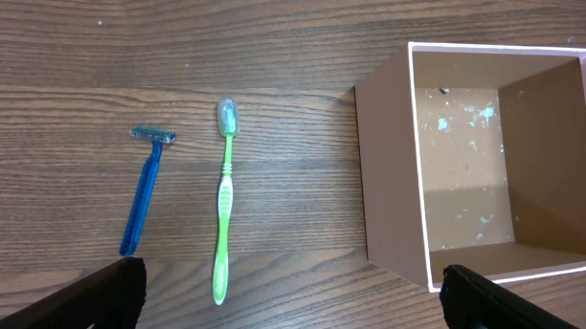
> Is the point at 469,144 less than 20 cm out from the lens?
no
> Is the point at 371,21 less than 14 cm out from the lens?
no
> Is the point at 174,203 less than 40 cm out from the lens?
yes
> Is the point at 345,96 less than 60 cm out from the lens?
yes
> Is the point at 487,22 less than 70 cm out from the lens?
yes
> Is the point at 357,33 less than 10 cm out from the lens?
no
> How far does the camera sit from the point at 209,183? (Unit: cm) Tell me briefly.
That's 29.2 cm.
> Report the point-to-point distance between the point at 487,22 and the point at 357,33. (Unit: cm) Tell me briefly.
Around 17.3 cm, point to point.
